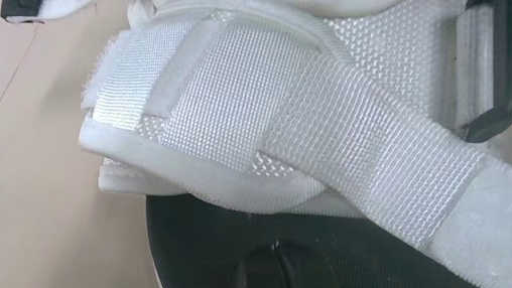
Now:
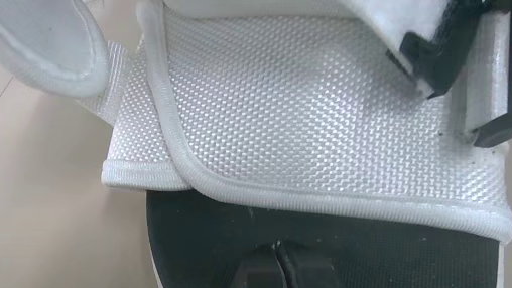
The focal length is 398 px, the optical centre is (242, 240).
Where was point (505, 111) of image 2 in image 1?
moved
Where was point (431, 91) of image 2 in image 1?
moved
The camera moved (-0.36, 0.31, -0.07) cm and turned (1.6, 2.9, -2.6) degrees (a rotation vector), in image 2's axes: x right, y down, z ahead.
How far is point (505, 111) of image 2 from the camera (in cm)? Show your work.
In image 1: it moved, so can't triangulate
Estimated depth ~ 7.8 cm
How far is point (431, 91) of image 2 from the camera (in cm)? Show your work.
In image 1: it moved, so can't triangulate
Estimated depth ~ 8.7 cm
